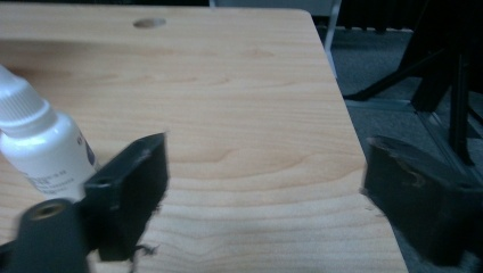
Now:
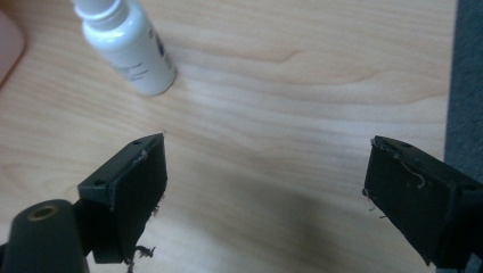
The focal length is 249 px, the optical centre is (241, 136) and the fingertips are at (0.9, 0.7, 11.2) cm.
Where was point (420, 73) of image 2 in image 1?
[339, 152]
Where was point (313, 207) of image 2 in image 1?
out of view
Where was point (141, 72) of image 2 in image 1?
[64, 182]
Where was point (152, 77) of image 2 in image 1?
[78, 189]
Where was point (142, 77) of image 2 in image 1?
[65, 189]
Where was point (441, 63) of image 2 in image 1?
[352, 143]
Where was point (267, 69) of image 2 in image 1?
[204, 169]
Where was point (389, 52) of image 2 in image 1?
[309, 141]
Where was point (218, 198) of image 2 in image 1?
out of view
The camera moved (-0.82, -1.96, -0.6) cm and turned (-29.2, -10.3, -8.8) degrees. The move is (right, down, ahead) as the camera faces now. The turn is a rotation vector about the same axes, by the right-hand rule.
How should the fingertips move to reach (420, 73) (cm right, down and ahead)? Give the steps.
Match in image 1: (339, 152)
Lens distortion: small
Without the rotation = (339, 152) rotated by (29.2, 10.3, 8.8) degrees = (415, 35)
Shift in y = 35 − 73 = -38 px
Pixels from centre = 35 − 136 = -101 px
Depth = (focal length × move down − pixels from centre × move ahead) ÷ shift = (249 × (-1.96) − (-101) × (-0.6)) ÷ (-38) = (-488.04 − 60.6) ÷ (-38) = -548.64 ÷ (-38) = 14.4 cm
Right of the camera ≈ 10.5 cm
Down from the camera ≈ -3.7 cm
Offset = (right, down, depth) − fingertips = (10.5, -3.7, 14.4) − (0.9, 0.7, 11.2) = (9.6, -4.4, 3.2) cm
Between the fingers? no
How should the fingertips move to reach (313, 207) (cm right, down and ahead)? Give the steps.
Match in image 1: out of view, so can't triangulate
Depth by eye ≈ 13.2 cm
Right of the camera = (x − centre x) × depth ÷ focal length = (313 − 241) × 13.2 ÷ 249 = 3.8 cm
Down from the camera = (y − centre y) × depth ÷ focal length = (207 − 136) × 13.2 ÷ 249 = 3.8 cm
Offset = (right, down, depth) − fingertips = (3.8, 3.8, 13.2) − (0.9, 0.7, 11.2) = (2.9, 3.1, 2.0) cm
Between the fingers? no
